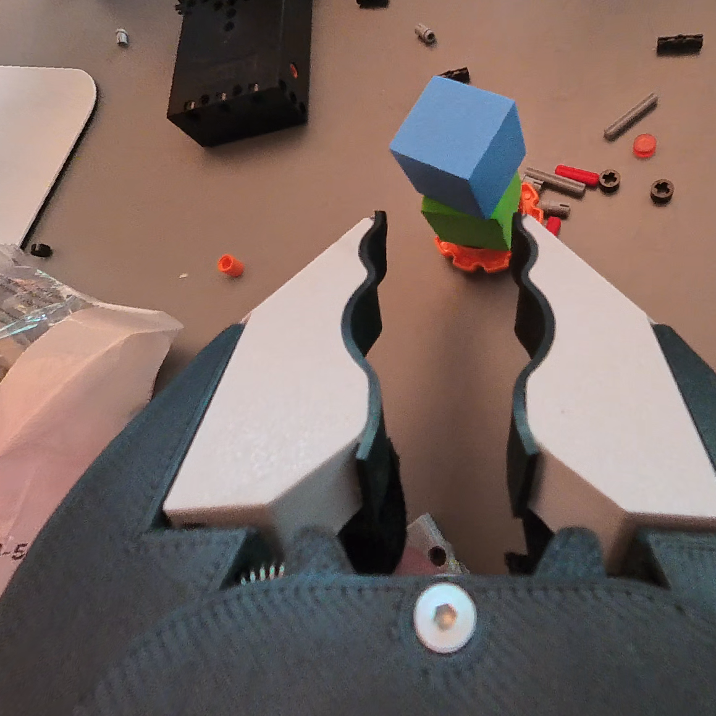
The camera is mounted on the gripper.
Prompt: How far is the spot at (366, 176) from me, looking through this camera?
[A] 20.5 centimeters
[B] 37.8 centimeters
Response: A

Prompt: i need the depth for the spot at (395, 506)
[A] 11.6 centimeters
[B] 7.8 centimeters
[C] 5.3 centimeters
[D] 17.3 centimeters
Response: D

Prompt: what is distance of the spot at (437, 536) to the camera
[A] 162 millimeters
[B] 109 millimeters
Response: A

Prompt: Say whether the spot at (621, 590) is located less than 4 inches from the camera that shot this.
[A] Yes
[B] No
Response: A

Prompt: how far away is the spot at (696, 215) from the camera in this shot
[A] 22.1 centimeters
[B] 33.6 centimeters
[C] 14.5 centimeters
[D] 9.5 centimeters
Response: C

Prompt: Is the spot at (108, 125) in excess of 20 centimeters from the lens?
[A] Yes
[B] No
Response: A

